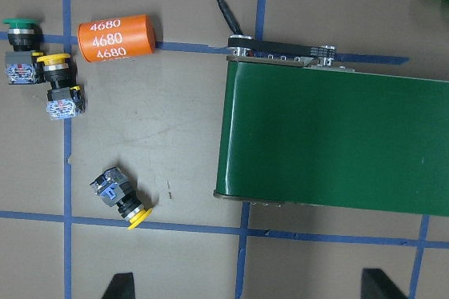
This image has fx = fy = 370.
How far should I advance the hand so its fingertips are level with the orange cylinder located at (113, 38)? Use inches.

Approximately 11.0in

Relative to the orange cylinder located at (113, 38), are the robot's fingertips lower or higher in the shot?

Lower

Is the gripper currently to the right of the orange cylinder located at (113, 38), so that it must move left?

Yes

